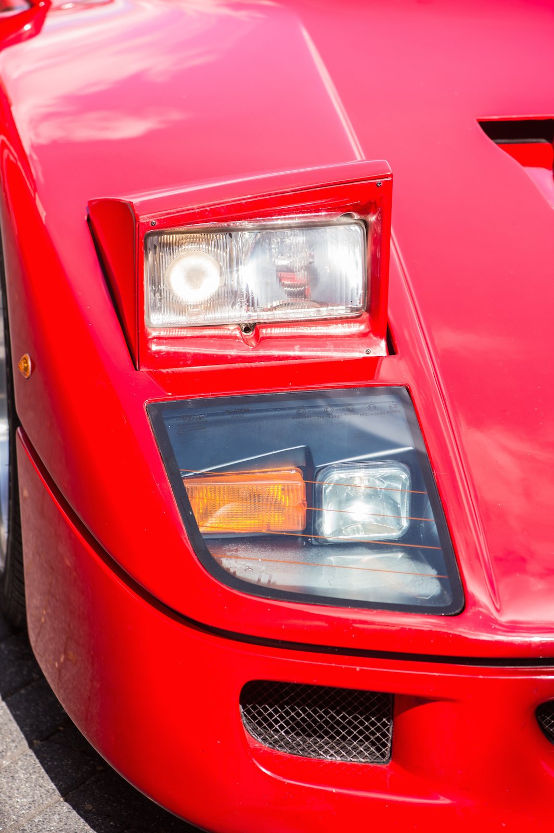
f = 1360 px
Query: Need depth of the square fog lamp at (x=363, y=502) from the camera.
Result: 1.39 m
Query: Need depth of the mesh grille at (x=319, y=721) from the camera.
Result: 1.35 m
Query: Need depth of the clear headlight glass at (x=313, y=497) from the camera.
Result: 1.39 m
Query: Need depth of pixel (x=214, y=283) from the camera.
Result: 1.43 m
